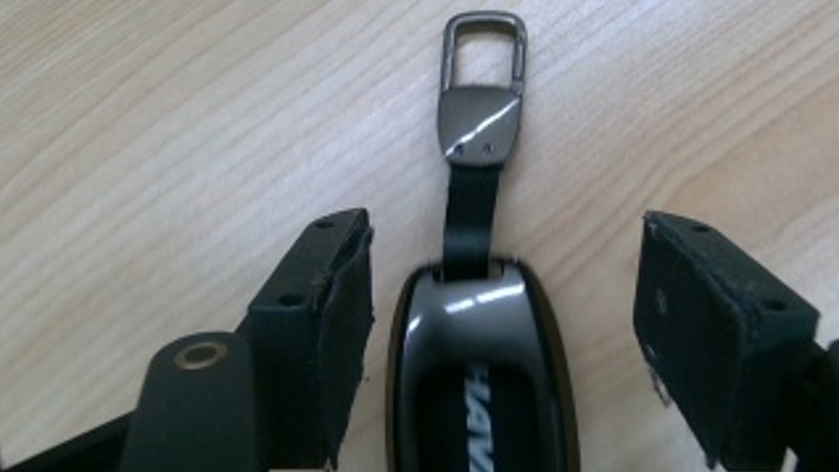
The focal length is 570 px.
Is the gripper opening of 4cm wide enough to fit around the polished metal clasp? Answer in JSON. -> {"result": true}
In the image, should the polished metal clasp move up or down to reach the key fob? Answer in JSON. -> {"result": "down"}
